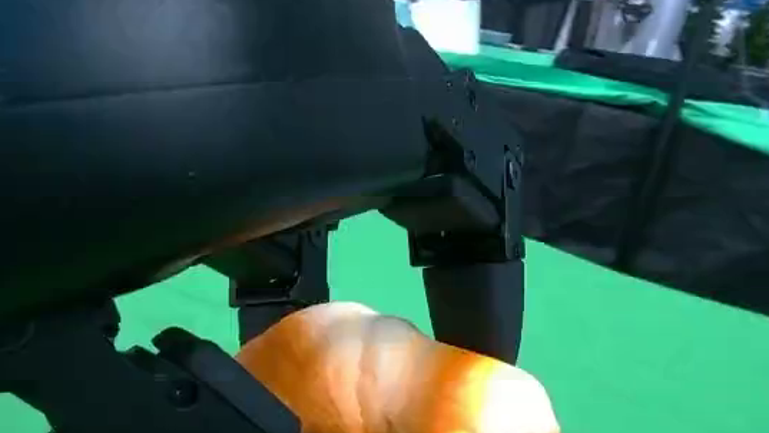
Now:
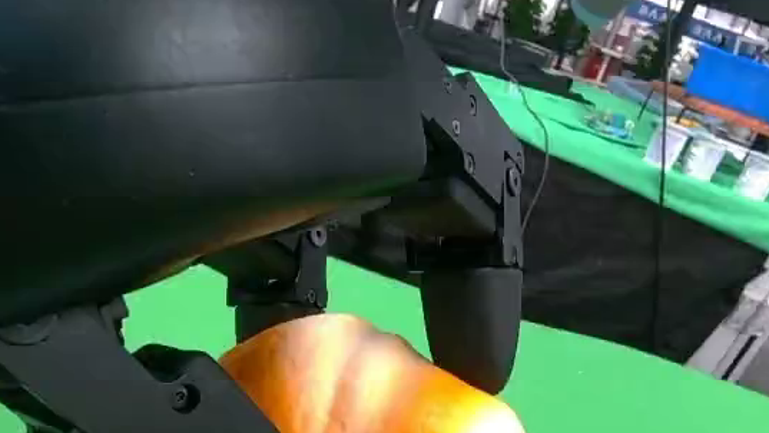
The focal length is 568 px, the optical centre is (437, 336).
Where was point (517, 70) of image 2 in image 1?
[764, 96]
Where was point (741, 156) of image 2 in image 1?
out of view
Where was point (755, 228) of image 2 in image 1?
out of view
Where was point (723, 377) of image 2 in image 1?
out of view
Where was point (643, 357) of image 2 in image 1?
out of view
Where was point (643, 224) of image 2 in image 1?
out of view
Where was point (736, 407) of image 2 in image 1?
out of view
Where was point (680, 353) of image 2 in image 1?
out of view
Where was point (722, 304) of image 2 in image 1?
out of view
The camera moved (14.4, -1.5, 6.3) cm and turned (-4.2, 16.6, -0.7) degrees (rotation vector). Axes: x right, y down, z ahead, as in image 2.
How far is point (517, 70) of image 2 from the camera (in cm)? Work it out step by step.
Match in image 1: (764, 96)
Lens distortion: small
With the camera's turn undone = (764, 96) rotated by (4.2, -16.6, 0.7) degrees = (581, 78)
Disparity in x = 581 - 517 = 64 px
Pixels from centre = 581 - 437 = 144 px
Depth = (focal length * move right - pixels from centre * move ahead) / disparity = (568 * 14.4 - 144 * 6.3) / 64 = (8179.2 - 907.2) / 64 = 7272 / 64 = 113.6 cm
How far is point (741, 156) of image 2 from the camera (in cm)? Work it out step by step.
Match in image 1: out of view, so can't triangulate
Depth ≈ 90.1 cm
